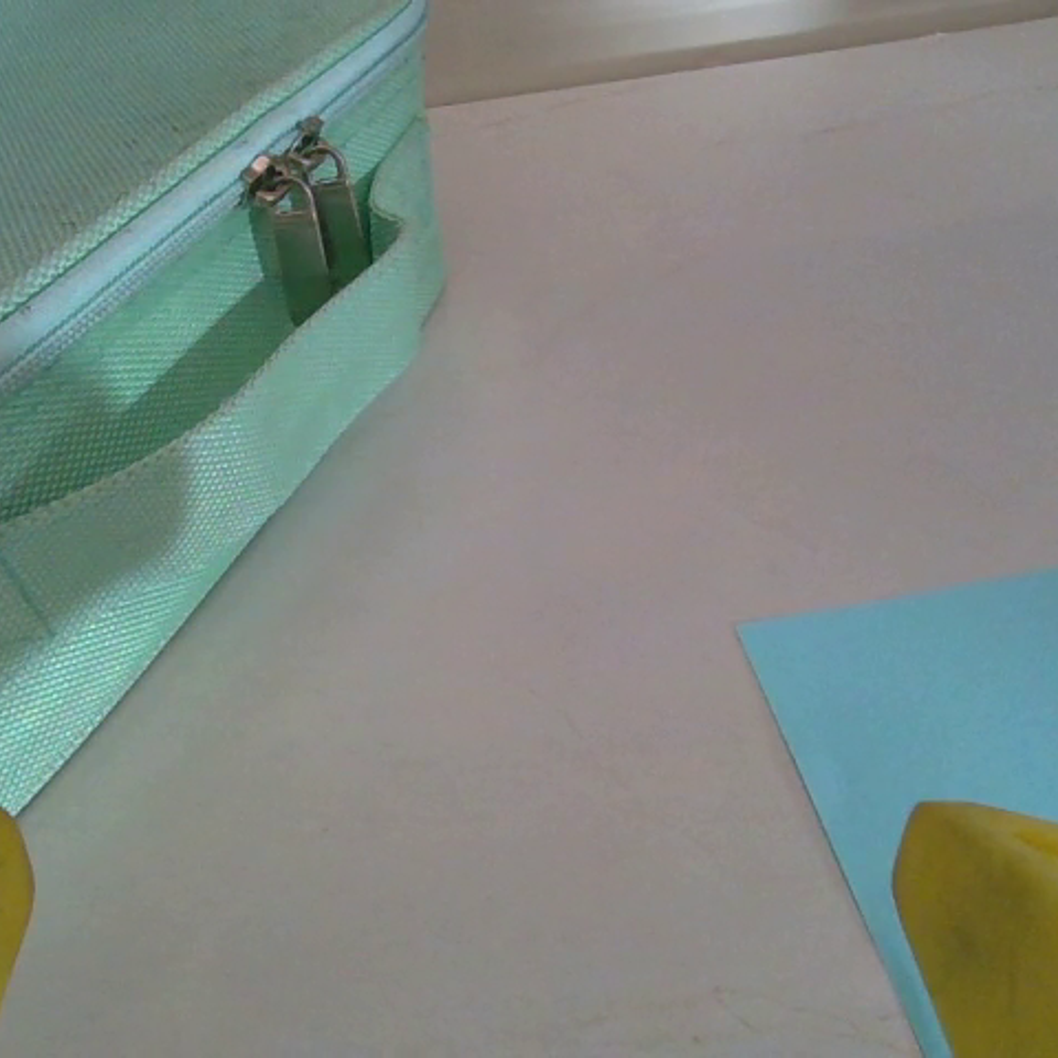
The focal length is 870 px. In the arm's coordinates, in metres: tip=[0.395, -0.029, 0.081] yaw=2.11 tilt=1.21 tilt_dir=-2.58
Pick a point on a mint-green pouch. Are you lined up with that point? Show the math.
Mint-green pouch: pixel (3, 375)
Where the gripper would land if it went straight down: (492, 1022)
Offset right in the picture ~ -0.069 m
Offset up in the picture ~ 0.070 m
Picture right, in the arm's axes = (cos(yaw), sin(yaw)) = (cos(2.11), sin(2.11)) = (-0.513, 0.858)
Picture up, in the arm's axes = (-sin(yaw), cos(yaw)) = (-0.858, -0.513)
Move = offset right * picture right + offset up * picture up = -0.069 * (-0.513, 0.858) + 0.070 * (-0.858, -0.513) = (-0.025, -0.095) m
Goal = tip + move = (0.395, -0.029) + (-0.025, -0.095) = (0.370, -0.124) m
Length of the move = sqrt((-0.025)**2 + (-0.095)**2) = 0.098 m
Lined up (within 0.02 m)? 0.098 >= 0.02, so no
